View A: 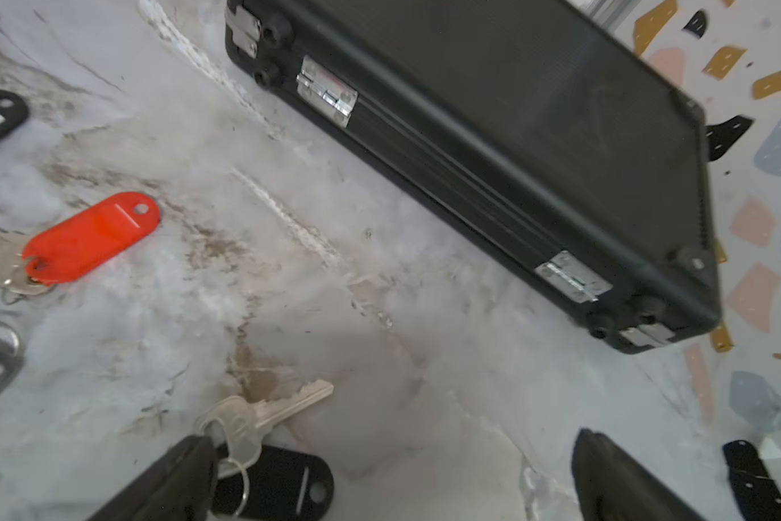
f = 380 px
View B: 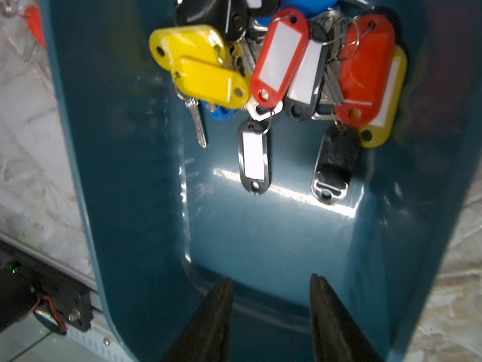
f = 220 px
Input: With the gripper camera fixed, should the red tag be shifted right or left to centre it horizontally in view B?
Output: right
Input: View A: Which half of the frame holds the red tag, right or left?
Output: left
